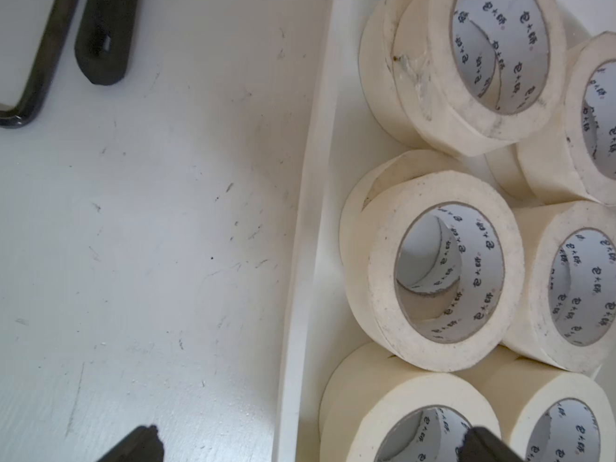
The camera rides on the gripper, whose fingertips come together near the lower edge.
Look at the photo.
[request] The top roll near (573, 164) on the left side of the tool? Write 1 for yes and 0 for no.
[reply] 0
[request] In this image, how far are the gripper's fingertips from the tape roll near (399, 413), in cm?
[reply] ~9.9 cm.
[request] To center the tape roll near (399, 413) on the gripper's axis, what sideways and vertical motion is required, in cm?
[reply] Right by 4.9 cm / down by 6.2 cm.
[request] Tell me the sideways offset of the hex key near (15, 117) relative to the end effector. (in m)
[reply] Left by 0.168 m.
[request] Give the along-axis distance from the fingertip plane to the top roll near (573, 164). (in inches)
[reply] ~5.7 in.
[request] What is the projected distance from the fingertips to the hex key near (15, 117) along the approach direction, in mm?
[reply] ~132 mm.
